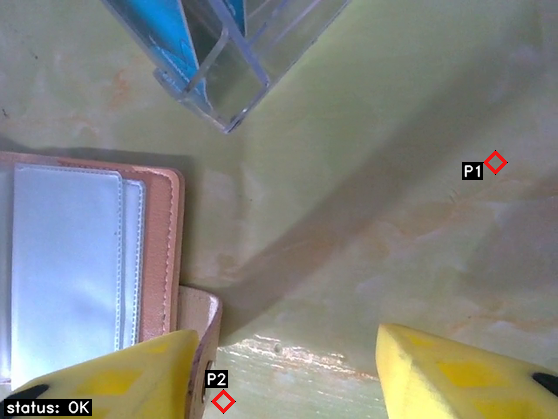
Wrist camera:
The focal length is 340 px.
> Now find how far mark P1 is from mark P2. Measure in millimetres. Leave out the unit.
116
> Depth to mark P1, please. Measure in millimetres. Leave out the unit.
88
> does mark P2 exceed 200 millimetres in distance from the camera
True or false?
false
